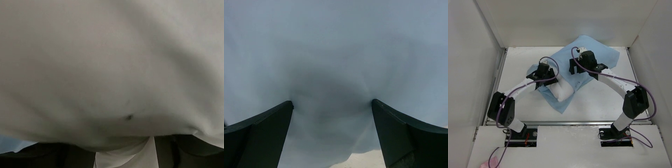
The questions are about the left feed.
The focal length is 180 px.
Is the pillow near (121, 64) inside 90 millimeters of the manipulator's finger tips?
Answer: yes
